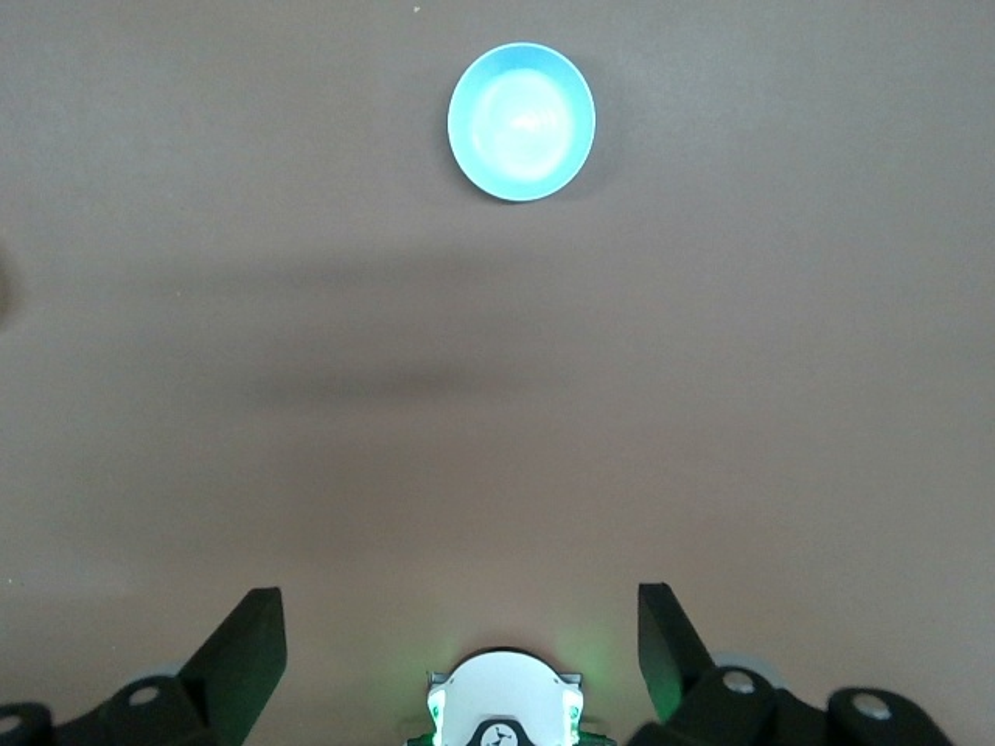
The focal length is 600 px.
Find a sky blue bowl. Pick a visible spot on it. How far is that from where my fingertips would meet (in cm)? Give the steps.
Where the fingertips would meet: pixel (461, 594), depth ≈ 16.4 cm
Sky blue bowl: pixel (523, 104), depth ≈ 51.3 cm
Ahead = object depth - fingertip depth = 51.3 - 16.4 = 34.9 cm
Right of the fingertips ≈ 2.9 cm
Down from the fingertips ≈ -29.1 cm
Distance = sqrt(ahead^2 + right^2 + down^2) = sqrt(34.9^2 + 2.9^2 + (-29.1)^2) = 45.5 cm
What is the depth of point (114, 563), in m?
0.69
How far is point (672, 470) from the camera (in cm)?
62.3
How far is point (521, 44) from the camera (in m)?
0.47
